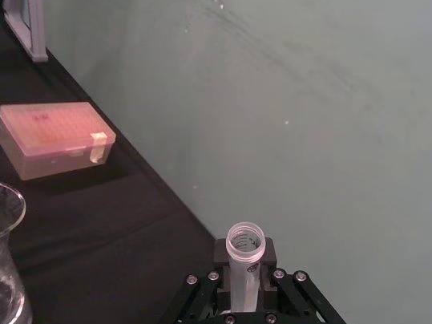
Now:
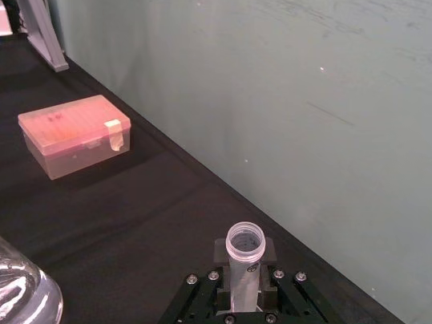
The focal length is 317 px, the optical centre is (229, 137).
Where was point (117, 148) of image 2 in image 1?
[95, 160]
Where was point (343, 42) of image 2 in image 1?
[310, 105]
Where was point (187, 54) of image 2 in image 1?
[161, 71]
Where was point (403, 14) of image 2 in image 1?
[364, 96]
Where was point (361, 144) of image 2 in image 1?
[305, 195]
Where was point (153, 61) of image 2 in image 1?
[123, 68]
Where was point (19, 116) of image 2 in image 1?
[2, 107]
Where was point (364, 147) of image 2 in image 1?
[308, 198]
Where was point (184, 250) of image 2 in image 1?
[150, 274]
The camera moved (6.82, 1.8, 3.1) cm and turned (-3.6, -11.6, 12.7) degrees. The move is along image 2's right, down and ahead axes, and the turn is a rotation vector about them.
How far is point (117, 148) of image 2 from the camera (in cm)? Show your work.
Same point in image 1: (95, 160)
Lens distortion: small
Corrected for the turn = (95, 160) rotated by (3.6, 11.6, -12.7) degrees = (171, 160)
Disparity in x = 171 - 117 = 54 px
Pixels from centre = 171 - 229 = -58 px
Depth = (focal length * move right - pixels from centre * move ahead) / disparity = (317 * 6.82 - (-58) * 3.1) / 54 = (2161.94 - (-179.8)) / 54 = 2341.74 / 54 = 43.4 cm
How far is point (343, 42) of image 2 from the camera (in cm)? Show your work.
Same point in image 1: (310, 105)
Lens distortion: small
Corrected for the turn = (310, 105) rotated by (3.6, 11.6, -12.7) degrees = (371, 56)
Disparity in x = 371 - 343 = 28 px
Pixels from centre = 371 - 229 = 142 px
Depth = (focal length * move right - pixels from centre * move ahead) / disparity = (317 * 6.82 - 142 * 3.1) / 28 = (2161.94 - 440.2) / 28 = 1721.74 / 28 = 61.5 cm
